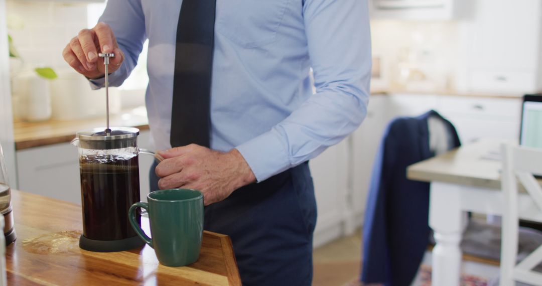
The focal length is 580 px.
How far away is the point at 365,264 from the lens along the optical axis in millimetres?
2102

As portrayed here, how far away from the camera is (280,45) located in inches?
44.0

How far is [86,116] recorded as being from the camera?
2436 millimetres

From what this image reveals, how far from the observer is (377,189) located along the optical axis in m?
2.08

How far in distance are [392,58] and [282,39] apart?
147 inches

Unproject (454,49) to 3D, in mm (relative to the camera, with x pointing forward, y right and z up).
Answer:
(4434, 1406, 715)

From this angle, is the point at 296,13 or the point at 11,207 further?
the point at 296,13

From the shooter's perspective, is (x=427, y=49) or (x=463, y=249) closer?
(x=463, y=249)

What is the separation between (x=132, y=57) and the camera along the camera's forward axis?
132 cm

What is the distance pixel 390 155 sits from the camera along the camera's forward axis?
6.90 ft

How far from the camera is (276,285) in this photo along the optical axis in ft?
3.53

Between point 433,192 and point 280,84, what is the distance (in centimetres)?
97

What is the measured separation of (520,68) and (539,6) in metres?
0.41

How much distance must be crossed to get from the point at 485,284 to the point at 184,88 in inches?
85.5

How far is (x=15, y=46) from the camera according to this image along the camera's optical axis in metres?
2.42

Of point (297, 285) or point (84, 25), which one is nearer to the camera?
point (297, 285)

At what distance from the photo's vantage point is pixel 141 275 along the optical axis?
2.41 feet

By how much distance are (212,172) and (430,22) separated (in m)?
3.95

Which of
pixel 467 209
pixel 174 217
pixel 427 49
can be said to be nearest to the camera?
pixel 174 217

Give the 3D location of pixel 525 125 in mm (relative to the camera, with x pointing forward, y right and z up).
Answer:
(1956, 859, 60)

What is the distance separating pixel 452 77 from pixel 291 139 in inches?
149

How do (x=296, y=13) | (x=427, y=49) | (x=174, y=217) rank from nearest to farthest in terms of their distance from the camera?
(x=174, y=217) < (x=296, y=13) < (x=427, y=49)

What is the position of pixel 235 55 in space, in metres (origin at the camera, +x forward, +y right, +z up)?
(1.11, -0.07, 0.17)
